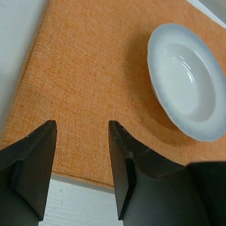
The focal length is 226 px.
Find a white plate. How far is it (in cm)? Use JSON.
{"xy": [189, 83], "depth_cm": 36.9}
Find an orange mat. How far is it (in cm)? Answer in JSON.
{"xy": [93, 63], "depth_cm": 28.0}
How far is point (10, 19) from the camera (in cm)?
25.0
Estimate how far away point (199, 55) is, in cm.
37.0
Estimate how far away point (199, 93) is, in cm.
37.0
